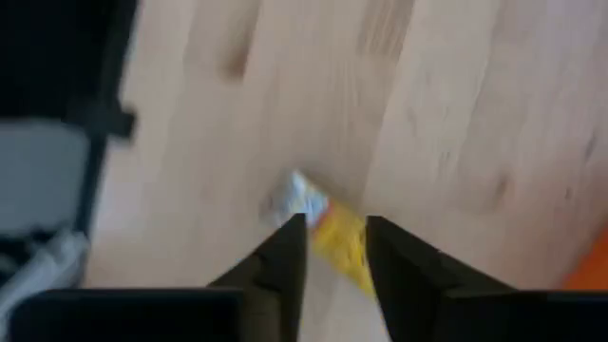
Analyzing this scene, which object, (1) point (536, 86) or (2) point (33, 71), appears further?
(2) point (33, 71)

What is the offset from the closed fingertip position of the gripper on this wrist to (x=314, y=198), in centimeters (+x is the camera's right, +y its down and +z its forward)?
(-0.5, -0.4, 6.7)

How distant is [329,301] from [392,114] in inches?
4.74

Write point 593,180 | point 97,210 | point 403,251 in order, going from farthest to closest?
point 97,210, point 593,180, point 403,251

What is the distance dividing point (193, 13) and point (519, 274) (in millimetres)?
255

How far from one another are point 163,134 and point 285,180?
3.68 inches

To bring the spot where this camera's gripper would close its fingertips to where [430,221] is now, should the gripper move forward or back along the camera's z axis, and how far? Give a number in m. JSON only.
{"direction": "forward", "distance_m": 0.067}

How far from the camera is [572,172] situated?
6.29 inches

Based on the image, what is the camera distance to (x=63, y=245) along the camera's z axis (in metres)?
0.233

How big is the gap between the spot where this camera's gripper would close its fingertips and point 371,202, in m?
0.080

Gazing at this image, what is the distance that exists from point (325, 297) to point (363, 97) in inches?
4.93

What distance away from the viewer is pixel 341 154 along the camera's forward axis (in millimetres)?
186

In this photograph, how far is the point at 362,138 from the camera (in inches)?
7.22

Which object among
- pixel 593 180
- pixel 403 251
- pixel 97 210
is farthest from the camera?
pixel 97 210

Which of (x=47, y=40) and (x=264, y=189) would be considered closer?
(x=264, y=189)

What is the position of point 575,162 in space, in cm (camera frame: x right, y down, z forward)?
(14.1, -0.5, 15.9)

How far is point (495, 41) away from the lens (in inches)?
6.53

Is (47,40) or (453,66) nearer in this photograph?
(453,66)

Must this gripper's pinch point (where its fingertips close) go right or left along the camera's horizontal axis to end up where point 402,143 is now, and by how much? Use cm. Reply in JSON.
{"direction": "right", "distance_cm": 4.6}

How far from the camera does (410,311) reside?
0.069 meters

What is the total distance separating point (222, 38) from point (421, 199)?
0.530 feet

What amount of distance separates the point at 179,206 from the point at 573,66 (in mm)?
246

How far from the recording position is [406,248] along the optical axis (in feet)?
0.250

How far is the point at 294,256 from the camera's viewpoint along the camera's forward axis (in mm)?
73

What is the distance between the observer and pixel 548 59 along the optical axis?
0.527 feet

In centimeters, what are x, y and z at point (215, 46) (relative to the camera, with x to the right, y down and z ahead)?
(-6.0, -8.4, 20.3)

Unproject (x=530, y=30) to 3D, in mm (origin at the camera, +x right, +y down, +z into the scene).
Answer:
(120, -76, 162)
